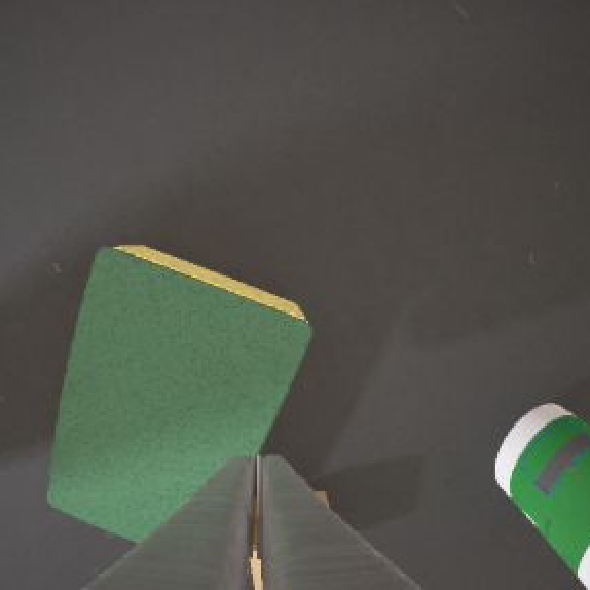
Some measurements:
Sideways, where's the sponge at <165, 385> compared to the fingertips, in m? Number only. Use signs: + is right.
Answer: -0.027
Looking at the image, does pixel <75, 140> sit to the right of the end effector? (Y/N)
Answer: N
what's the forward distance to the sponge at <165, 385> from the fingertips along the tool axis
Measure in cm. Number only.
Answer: 1.2
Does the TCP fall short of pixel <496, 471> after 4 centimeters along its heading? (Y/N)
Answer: Y
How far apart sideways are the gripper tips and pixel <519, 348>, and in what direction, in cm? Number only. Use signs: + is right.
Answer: +12.2
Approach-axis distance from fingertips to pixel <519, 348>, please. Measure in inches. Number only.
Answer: 1.9
